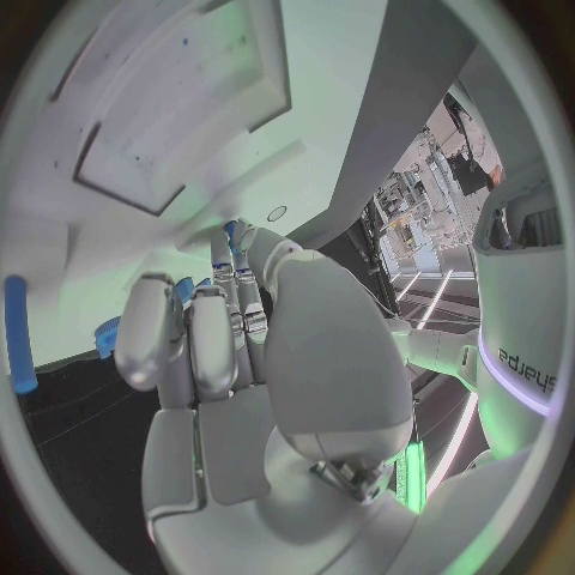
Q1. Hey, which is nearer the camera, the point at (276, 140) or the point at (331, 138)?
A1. the point at (276, 140)

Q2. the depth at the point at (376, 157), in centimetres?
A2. 17.4 cm

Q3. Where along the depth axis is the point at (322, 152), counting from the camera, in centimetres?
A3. 11.5 cm

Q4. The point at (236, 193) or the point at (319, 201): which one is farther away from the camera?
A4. the point at (319, 201)

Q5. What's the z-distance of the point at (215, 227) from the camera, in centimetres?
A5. 12.2 cm

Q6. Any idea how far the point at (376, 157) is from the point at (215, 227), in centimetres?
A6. 21.9 cm

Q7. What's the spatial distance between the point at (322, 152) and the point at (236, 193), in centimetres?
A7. 7.7 cm

